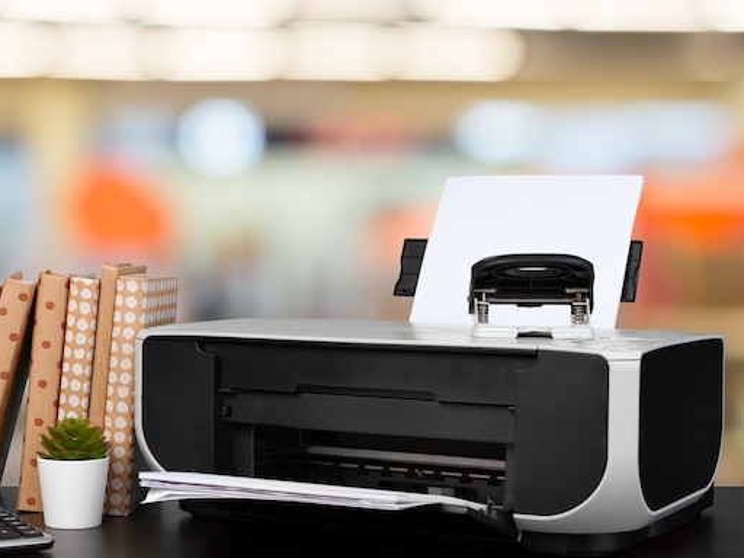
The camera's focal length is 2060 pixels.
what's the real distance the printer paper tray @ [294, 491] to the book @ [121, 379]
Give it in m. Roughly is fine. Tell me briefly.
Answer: roughly 0.3 m
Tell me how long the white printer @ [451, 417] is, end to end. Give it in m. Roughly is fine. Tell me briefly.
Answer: 0.5 m or so.
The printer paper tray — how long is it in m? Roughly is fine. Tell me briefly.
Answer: Roughly 0.3 m.
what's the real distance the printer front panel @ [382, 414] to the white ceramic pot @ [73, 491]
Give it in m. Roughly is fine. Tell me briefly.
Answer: Around 0.3 m, point to point.
